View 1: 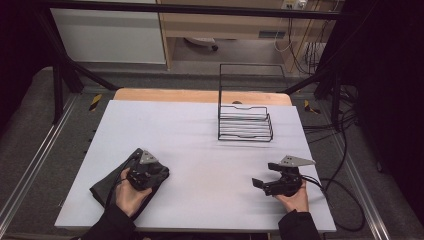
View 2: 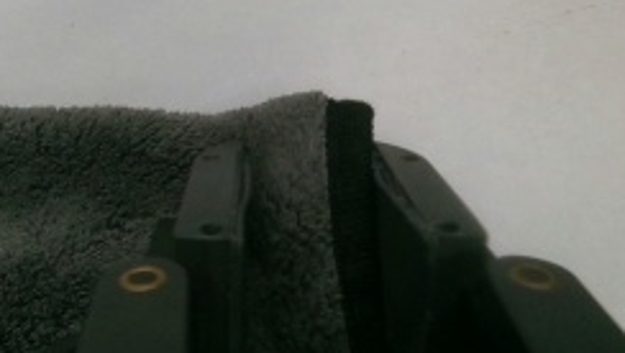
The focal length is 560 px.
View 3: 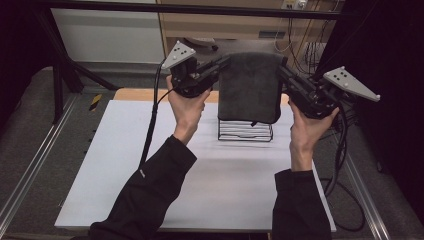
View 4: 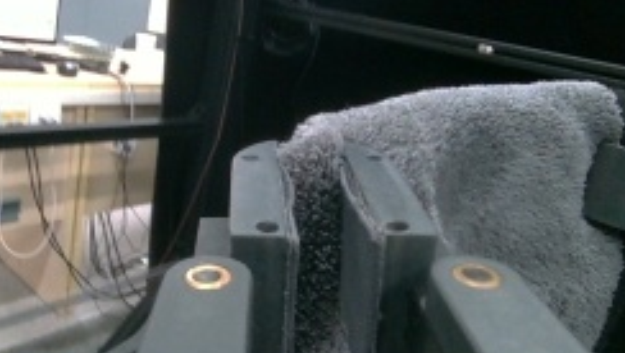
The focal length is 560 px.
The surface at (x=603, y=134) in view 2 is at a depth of 13.9 cm.
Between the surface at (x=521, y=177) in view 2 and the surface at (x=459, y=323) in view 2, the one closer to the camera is the surface at (x=459, y=323) in view 2.
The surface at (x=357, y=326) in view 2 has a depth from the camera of 8.7 cm.
